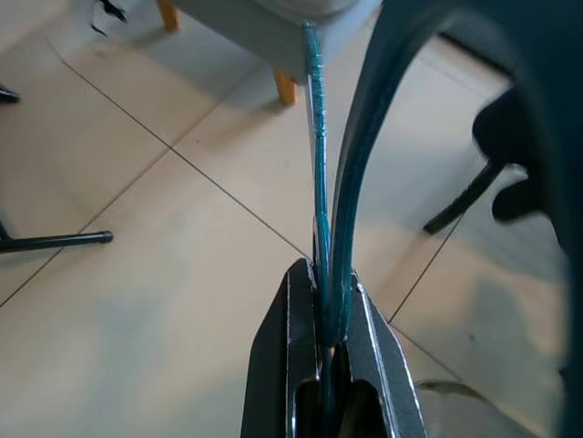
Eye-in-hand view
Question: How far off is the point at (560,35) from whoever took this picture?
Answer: It's 5 cm away.

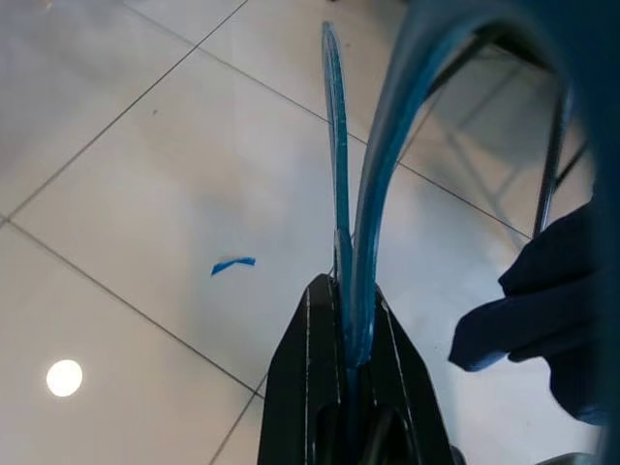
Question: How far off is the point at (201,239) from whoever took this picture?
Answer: It's 83 cm away.

